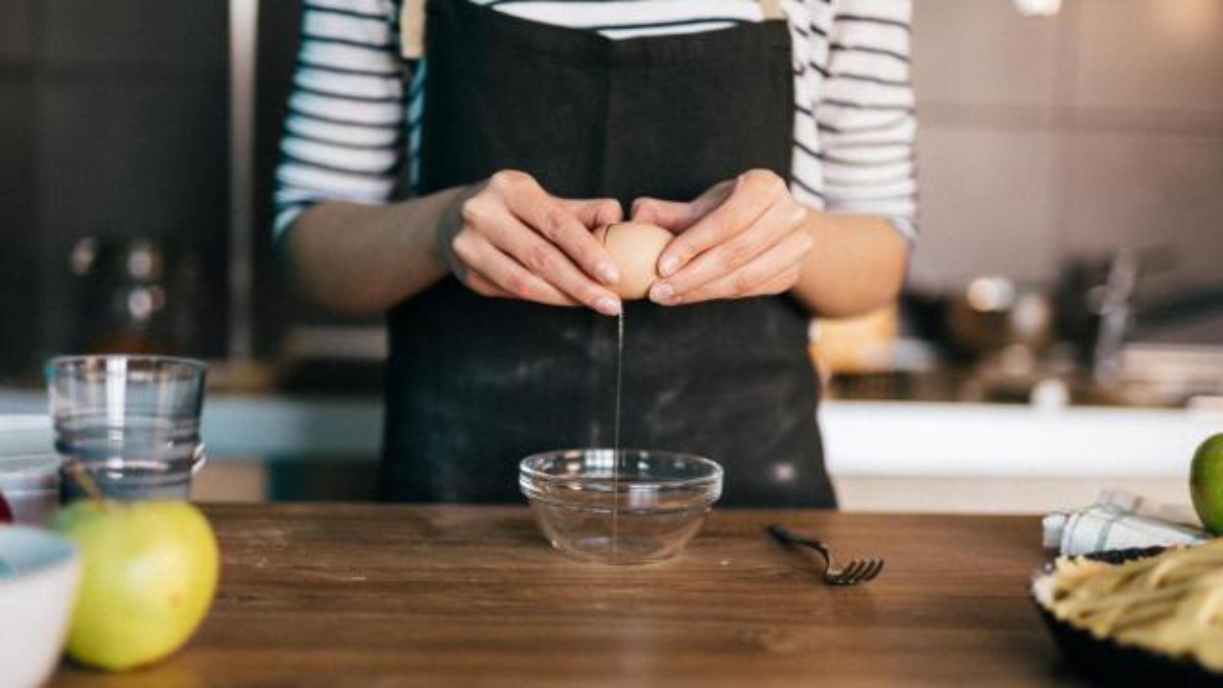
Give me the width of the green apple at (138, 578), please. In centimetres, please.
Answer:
8.1 centimetres.
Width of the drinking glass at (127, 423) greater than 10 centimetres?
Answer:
No.
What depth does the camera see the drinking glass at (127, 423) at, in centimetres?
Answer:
107.2 centimetres.
